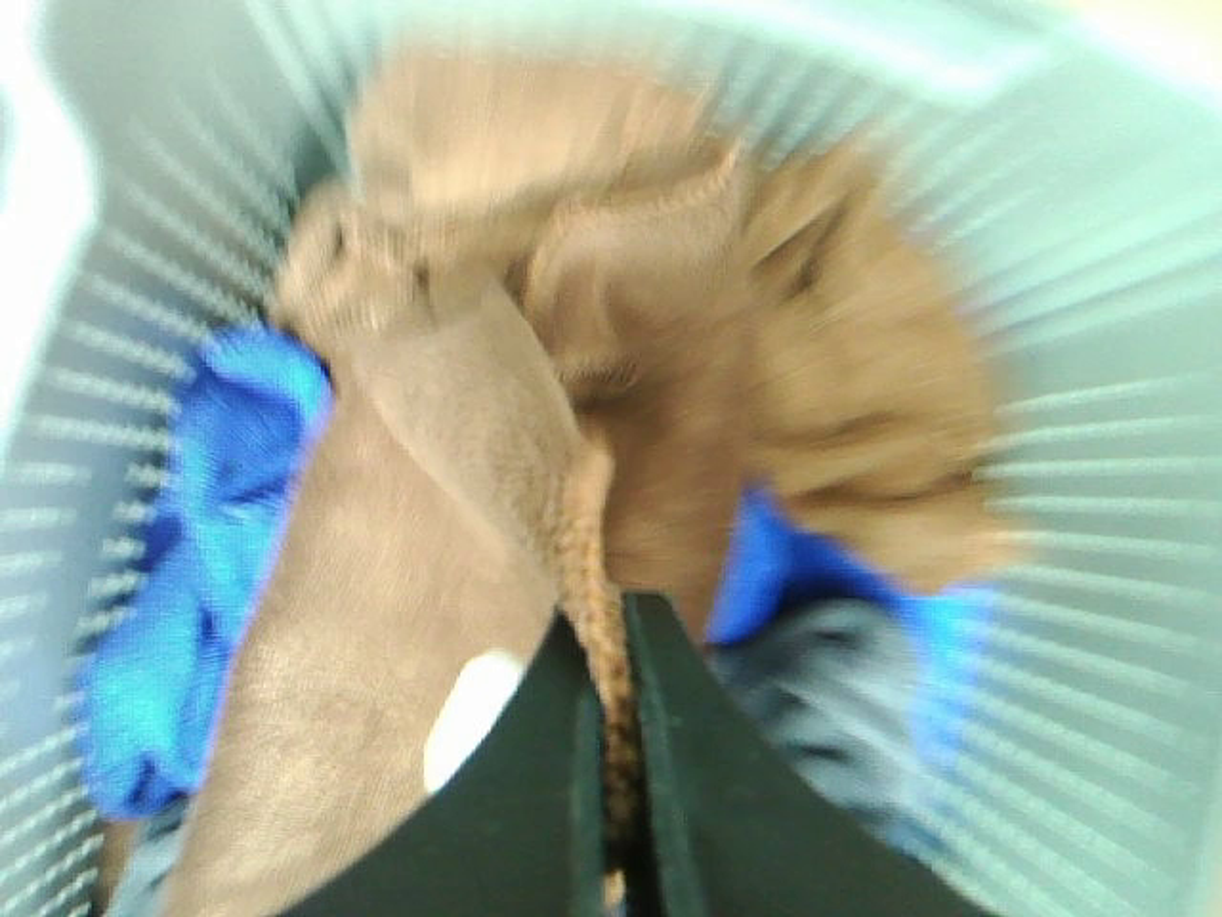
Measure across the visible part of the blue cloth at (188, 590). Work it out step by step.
Physical size: about 15.4 cm
Opposite edges: (110, 817), (278, 333)
Size in pixels = sqrt((278 - 110)^2 + (817 - 333)^2) = 512 px
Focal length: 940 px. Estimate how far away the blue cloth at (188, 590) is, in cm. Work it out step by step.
Depth = focal length * physical size / size in pixels = 940 * 15.4 / 512 = 28.3 cm
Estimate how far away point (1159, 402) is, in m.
0.23
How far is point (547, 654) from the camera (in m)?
0.10
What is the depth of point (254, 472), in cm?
28.4
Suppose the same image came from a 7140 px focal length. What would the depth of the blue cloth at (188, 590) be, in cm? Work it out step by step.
Depth = focal length * physical size / size in pixels = 7140 * 15.4 / 512 = 214.8 cm
